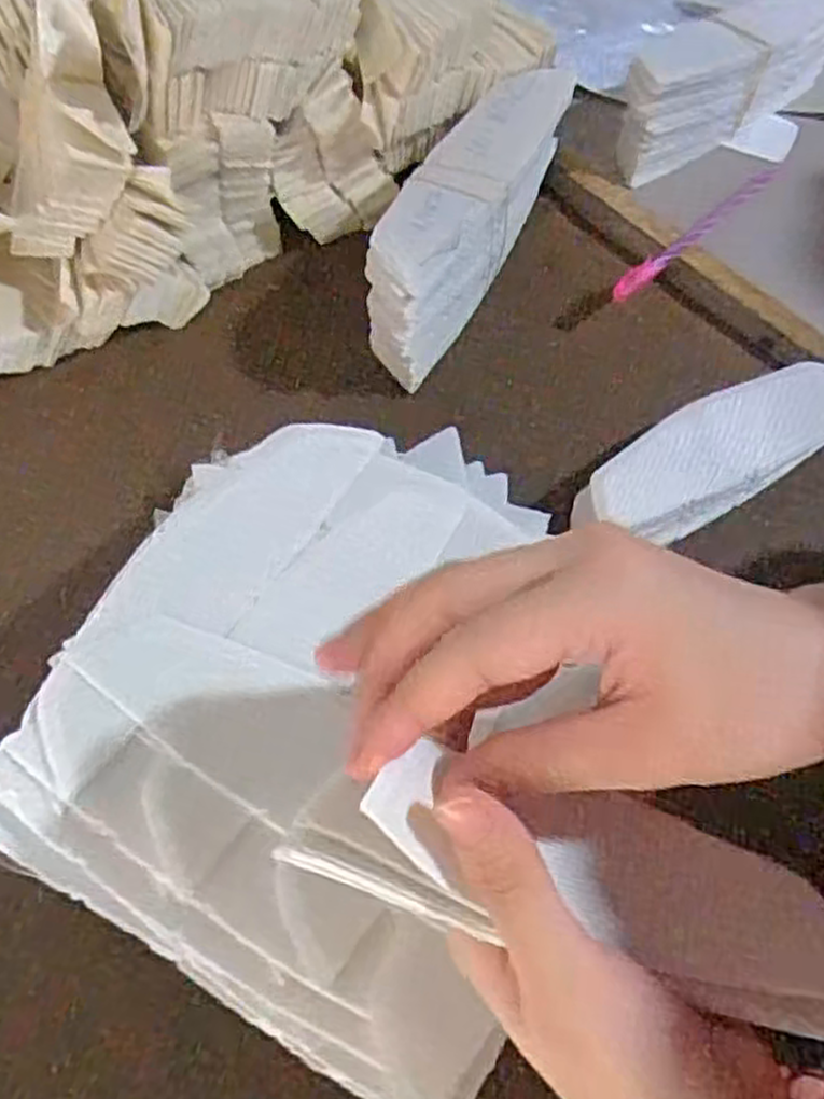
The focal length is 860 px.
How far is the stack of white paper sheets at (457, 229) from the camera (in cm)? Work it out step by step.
Edge pixels: (565, 69), (374, 356)
Physical size across the line of sight: about 20.4 cm
Size in the image = sqrt((565 - 374)^2 + (356 - 69)^2) = 345 px
Distance from the camera = focal length * physical size / size in the image = 860 * 20.4 / 345 = 50.9 cm
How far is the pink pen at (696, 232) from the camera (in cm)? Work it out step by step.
Edge pixels: (611, 298), (774, 174)
Physical size across the line of sight: about 13.1 cm
Size in the image = sqrt((774 - 611)^2 + (298 - 174)^2) = 205 px
Distance from the camera = focal length * physical size / size in the image = 860 * 13.1 / 205 = 55.0 cm
